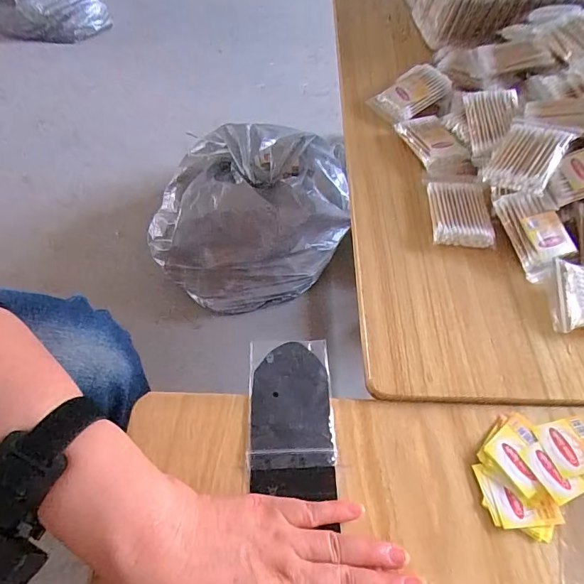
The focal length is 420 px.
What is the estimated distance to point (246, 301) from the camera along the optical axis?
36.98 inches

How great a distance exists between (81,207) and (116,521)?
105.3cm

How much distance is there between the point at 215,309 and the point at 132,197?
0.386 m

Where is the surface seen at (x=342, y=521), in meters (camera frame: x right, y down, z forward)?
(0.033, 0.150, 0.272)

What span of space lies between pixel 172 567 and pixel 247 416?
0.368ft

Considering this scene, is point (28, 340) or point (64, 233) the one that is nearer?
point (28, 340)

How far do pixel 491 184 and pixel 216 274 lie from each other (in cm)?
61.6

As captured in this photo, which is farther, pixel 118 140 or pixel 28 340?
pixel 118 140

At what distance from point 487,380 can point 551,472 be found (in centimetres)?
7.3

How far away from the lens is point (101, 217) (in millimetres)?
1054

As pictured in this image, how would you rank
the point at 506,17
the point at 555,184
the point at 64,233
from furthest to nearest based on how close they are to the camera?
the point at 64,233 > the point at 506,17 > the point at 555,184

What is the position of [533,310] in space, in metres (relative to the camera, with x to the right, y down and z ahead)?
(0.214, 0.016, 0.367)

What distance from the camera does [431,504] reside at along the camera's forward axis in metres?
0.285

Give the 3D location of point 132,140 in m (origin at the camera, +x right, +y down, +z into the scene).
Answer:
(-0.462, -0.439, 1.203)

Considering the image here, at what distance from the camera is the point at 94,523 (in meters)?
0.213

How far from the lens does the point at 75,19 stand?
1437 mm

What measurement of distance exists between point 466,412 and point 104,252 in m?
0.990

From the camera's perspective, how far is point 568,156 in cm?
39.7

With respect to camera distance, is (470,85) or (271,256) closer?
(470,85)

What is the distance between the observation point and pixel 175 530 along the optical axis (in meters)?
0.225

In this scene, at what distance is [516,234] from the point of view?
0.387m

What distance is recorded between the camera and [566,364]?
0.338 m

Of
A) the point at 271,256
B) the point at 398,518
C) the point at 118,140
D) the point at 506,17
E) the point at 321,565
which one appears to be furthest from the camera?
the point at 118,140
